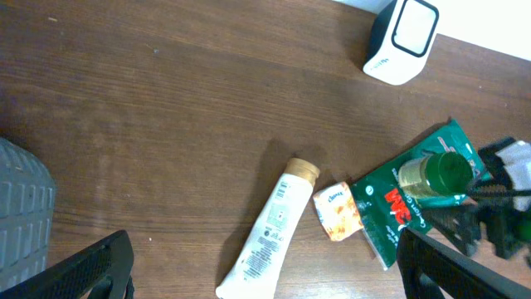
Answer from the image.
Depth to the grey perforated basket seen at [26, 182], please. Report lengths in cm. Digits only.
Answer:
22.3
Does the end effector need a leftward or rightward shift to align with the grey perforated basket?
Answer:
left
Is the green ribbed cap seen at [449, 169] less than 50 cm from the gripper's fingertips? Answer yes or no.
Answer:
yes
How far forward until the jaws are level with the tan cap seen at [301, 169]? Report lengths in cm. Digits only.
Answer:
25.2
Left/right offset of the tan cap seen at [301, 169] with respect to the end effector? Report lengths in cm. Digits only. Use signs: + is left.
Answer:
-4.9
